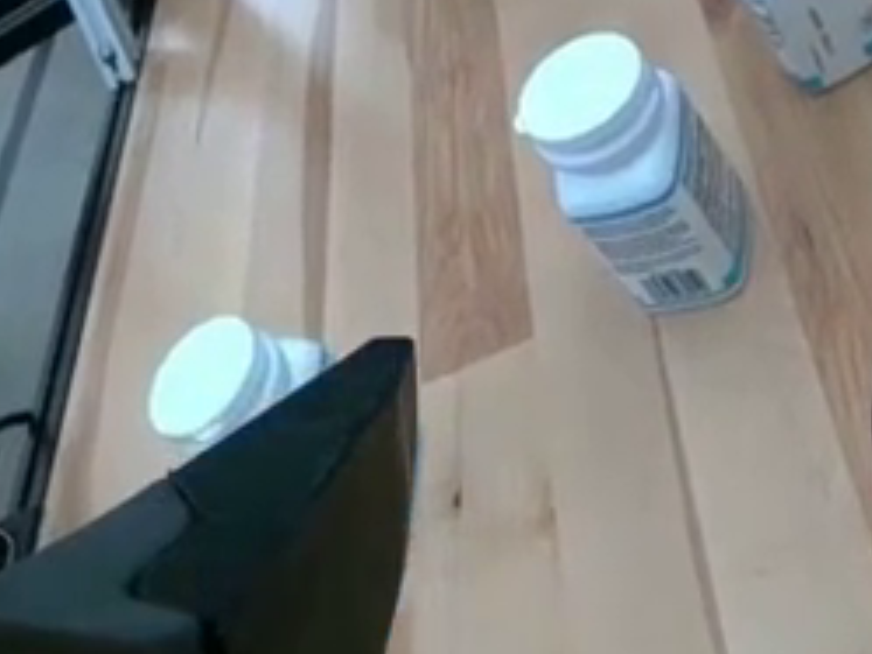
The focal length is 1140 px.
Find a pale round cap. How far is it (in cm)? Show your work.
Position in the image: (201, 379)
Edge pixels: (162, 431), (244, 322)
Apparent size = sqrt((244 - 162)**2 + (431 - 322)**2) = 136 px
Real size ~ 3.9 cm
Distance from the camera = focal length * real size / apparent size = 1140 * 3.9 / 136 = 32.7 cm
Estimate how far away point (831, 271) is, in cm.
34.6
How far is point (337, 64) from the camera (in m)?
0.565
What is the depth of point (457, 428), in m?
0.384
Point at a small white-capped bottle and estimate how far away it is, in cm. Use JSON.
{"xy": [653, 197], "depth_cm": 32.2}
